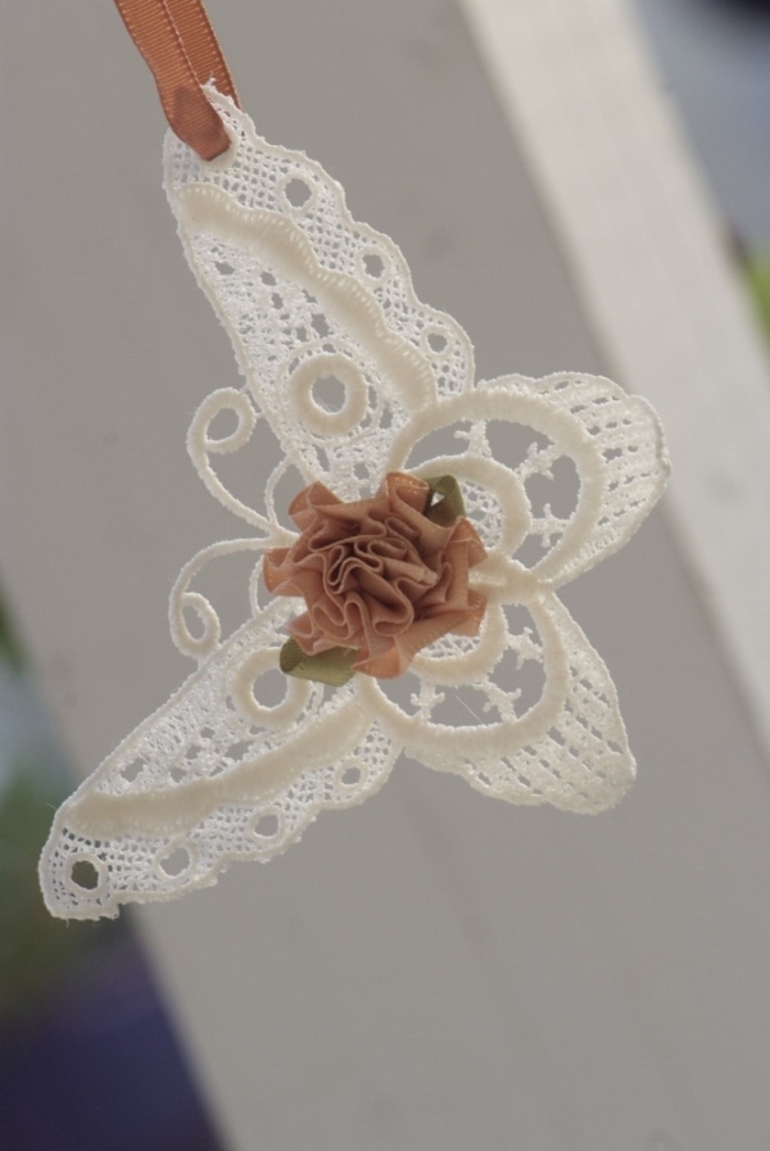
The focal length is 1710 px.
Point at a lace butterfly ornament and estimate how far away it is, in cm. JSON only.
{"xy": [362, 556], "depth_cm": 21.3}
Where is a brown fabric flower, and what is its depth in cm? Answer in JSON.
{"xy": [377, 575], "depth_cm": 21.3}
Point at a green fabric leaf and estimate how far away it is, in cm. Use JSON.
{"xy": [318, 664], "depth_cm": 22.4}
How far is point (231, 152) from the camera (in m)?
0.22
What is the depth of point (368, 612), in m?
0.21
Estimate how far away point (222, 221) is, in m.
0.22
